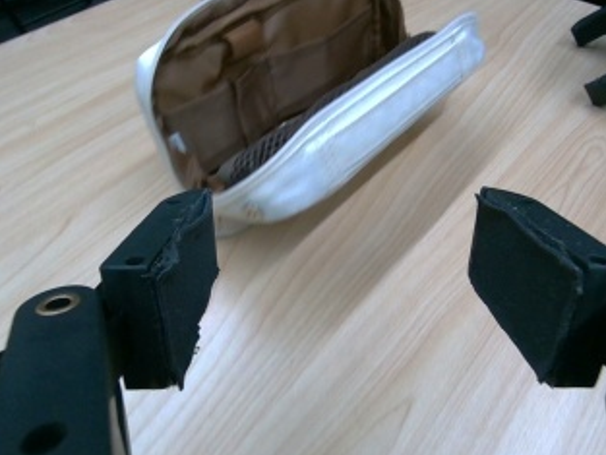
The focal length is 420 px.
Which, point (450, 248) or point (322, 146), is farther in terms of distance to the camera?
point (450, 248)

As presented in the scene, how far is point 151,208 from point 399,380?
0.618 feet

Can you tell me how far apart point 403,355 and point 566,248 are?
0.517ft

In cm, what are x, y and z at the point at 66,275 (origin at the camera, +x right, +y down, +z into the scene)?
(-13.9, 2.9, 25.1)

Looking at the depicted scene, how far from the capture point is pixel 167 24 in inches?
16.89

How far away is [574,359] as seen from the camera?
0.075 m

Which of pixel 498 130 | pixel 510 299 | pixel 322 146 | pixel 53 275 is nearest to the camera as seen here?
pixel 510 299

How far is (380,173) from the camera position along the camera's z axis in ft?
0.976

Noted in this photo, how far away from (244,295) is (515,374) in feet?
0.491

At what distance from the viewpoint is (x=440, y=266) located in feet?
0.821

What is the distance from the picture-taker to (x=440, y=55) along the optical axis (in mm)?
238

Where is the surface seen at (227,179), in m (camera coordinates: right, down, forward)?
(-0.038, -0.024, 0.213)

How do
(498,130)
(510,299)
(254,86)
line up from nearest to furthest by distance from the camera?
(510,299) < (254,86) < (498,130)

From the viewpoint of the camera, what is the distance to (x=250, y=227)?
0.886 feet

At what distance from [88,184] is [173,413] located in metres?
0.174

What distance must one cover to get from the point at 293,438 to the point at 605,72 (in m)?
0.408

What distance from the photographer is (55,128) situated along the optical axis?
333 millimetres

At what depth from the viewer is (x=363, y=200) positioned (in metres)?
0.283

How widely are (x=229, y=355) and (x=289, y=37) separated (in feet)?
0.662

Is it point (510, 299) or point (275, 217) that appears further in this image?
point (275, 217)

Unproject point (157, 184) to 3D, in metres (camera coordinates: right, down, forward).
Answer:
(-0.100, -0.030, 0.294)

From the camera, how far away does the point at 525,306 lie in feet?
0.275

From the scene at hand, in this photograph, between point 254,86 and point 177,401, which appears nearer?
point 177,401
